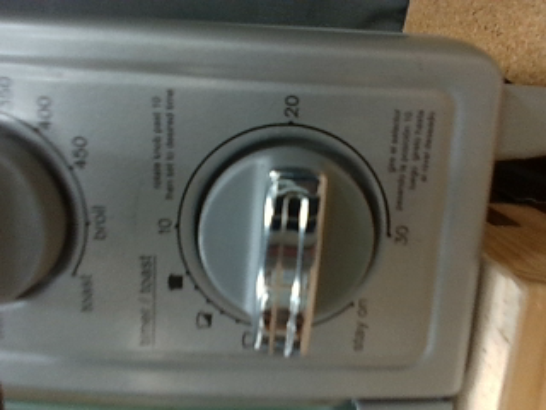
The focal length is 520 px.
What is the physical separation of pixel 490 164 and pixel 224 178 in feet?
0.179

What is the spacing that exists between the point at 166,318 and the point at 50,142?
0.138ft

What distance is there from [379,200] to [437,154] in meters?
0.015

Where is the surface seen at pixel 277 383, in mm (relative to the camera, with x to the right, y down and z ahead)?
(-1, 40, 116)

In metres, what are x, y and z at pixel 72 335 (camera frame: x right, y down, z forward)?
(-0.044, 0.028, 0.111)

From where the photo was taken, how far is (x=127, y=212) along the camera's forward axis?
10.4 cm

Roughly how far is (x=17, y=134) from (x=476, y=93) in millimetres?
89

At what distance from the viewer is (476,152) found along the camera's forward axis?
106mm

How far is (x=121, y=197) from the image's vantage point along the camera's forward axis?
10.3cm

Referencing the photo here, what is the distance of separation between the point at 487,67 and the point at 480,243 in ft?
0.120

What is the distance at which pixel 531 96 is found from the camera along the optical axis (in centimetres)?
12.4

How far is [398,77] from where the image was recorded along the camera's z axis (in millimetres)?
101

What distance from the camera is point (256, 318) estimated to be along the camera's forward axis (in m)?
0.096

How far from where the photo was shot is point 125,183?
0.103m

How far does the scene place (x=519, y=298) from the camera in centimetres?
11.0

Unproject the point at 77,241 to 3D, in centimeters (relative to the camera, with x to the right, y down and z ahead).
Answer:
(-4.1, 0.8, 10.5)

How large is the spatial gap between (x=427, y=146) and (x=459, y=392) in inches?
2.33

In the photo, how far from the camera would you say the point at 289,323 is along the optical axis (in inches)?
3.71
